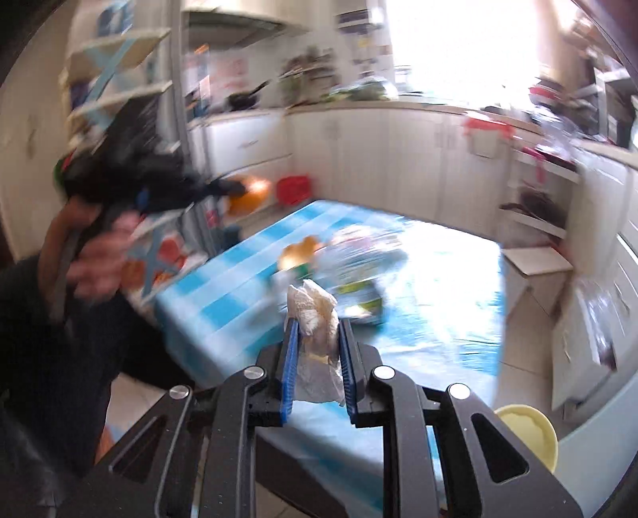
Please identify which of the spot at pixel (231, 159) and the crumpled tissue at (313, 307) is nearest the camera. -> the crumpled tissue at (313, 307)
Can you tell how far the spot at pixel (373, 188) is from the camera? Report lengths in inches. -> 59.4 inches
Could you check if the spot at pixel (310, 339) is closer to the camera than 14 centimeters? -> yes
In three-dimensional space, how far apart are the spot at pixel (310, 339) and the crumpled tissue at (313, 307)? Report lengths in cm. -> 1.6 centimeters
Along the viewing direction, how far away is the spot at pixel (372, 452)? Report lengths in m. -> 0.161 meters
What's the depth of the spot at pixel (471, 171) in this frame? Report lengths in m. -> 1.053 meters
